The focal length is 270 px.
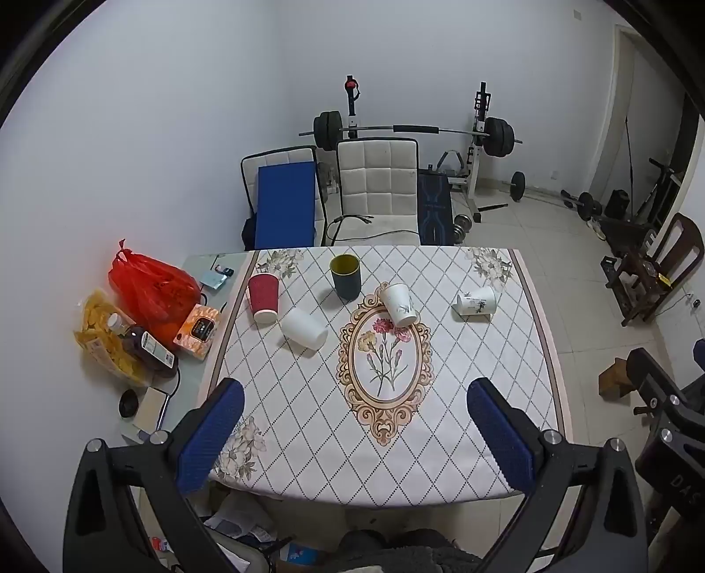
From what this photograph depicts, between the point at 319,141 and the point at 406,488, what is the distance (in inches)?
83.50

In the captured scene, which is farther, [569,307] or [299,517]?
[569,307]

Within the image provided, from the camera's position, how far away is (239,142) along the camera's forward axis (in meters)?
1.203

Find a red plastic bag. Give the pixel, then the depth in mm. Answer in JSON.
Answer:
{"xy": [149, 287], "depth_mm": 596}

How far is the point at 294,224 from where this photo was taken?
127.3cm

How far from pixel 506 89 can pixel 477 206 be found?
1194 millimetres

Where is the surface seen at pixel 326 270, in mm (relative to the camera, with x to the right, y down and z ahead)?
(-84, -86, 802)

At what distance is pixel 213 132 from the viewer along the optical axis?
962 mm

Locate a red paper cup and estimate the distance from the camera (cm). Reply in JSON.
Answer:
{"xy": [264, 297], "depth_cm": 68.2}

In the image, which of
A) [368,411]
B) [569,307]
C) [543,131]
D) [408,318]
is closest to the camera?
[368,411]

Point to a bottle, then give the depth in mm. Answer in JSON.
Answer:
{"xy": [143, 346], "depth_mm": 511}

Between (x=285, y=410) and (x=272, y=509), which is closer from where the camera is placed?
(x=285, y=410)

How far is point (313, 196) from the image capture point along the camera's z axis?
1260 millimetres

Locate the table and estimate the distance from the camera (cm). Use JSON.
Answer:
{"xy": [536, 309], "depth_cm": 65.0}

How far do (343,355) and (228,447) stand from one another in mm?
361

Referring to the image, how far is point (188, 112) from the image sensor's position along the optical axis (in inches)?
29.61

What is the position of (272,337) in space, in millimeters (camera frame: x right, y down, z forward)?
(-218, 101, 683)

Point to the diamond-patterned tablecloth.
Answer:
(463, 396)

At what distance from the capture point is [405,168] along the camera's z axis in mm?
1250

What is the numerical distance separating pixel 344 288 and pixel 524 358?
50.1 centimetres

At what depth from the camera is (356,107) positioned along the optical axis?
188.4 cm

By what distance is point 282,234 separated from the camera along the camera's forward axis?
1.275 meters

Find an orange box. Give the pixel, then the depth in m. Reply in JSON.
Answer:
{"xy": [197, 331], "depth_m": 0.649}
